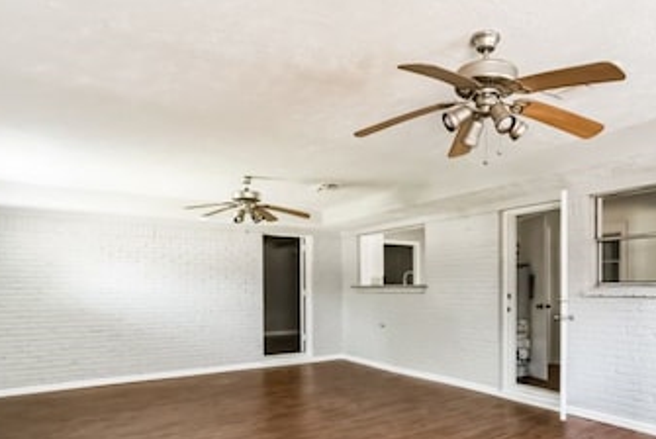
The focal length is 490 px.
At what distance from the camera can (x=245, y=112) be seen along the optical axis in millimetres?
3578

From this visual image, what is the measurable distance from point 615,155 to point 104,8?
3406 mm

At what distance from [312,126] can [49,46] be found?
1.60 meters

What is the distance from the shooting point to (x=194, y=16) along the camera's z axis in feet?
7.84

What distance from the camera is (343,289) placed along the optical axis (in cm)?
840

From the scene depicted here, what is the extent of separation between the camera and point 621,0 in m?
1.96

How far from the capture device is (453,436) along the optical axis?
3.83 m

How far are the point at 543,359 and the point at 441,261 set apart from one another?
190 cm

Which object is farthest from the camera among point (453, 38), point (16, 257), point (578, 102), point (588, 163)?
point (16, 257)

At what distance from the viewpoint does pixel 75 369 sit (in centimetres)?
669

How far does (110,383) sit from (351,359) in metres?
3.42

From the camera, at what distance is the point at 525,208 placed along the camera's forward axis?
5021mm

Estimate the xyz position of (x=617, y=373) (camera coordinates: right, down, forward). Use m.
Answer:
(2.62, 1.38, 3.88)

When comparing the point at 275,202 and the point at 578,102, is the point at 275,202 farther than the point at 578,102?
Yes

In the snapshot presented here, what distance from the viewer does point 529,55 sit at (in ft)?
8.05

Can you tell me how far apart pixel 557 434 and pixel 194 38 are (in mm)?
3836

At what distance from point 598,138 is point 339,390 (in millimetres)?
3984

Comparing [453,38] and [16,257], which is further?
[16,257]

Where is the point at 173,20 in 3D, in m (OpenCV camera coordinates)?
(-0.65, -0.86, 2.44)

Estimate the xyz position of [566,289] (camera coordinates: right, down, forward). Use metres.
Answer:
(2.24, 0.65, 4.17)

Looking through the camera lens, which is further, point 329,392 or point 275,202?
point 275,202

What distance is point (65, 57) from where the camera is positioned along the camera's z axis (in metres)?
2.90

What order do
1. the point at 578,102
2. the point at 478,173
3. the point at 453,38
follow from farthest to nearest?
the point at 478,173
the point at 578,102
the point at 453,38
